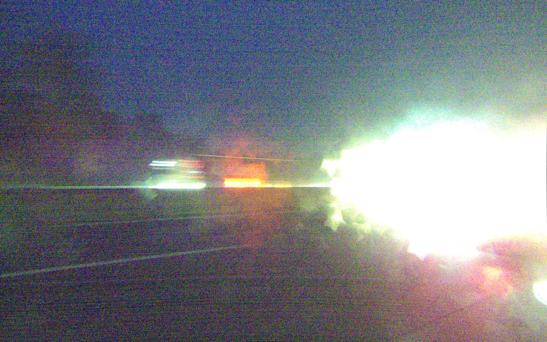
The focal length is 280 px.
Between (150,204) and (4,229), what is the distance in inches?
139

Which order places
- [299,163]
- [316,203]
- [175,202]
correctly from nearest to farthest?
[175,202], [316,203], [299,163]

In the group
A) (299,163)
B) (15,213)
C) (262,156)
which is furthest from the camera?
(299,163)

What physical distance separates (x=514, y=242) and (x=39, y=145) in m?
45.8

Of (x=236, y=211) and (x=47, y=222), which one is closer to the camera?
(x=47, y=222)

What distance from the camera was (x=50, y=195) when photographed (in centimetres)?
804

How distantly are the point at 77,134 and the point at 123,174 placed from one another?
32.5 ft

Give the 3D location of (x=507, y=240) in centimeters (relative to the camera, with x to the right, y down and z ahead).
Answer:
(542, 150, 656)

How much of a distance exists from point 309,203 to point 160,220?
21.1 feet

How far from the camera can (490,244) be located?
6.19 m

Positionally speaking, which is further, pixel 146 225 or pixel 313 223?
pixel 313 223

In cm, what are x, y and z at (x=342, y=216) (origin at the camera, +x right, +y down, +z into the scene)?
(229, 143, 961)

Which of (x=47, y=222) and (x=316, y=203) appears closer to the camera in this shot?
(x=47, y=222)

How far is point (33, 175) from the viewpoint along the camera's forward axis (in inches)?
1408

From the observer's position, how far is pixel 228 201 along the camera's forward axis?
10.7 meters

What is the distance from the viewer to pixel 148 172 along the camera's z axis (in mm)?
54962

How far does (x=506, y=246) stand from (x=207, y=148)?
28.1 m

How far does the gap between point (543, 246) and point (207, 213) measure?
8.98 metres

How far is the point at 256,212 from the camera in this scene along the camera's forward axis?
10.5 meters

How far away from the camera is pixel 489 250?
5683 mm

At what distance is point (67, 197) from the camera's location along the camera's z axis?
26.9 ft

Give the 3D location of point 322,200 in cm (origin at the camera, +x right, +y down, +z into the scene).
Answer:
(214, 123, 1293)

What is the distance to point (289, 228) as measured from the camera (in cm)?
749
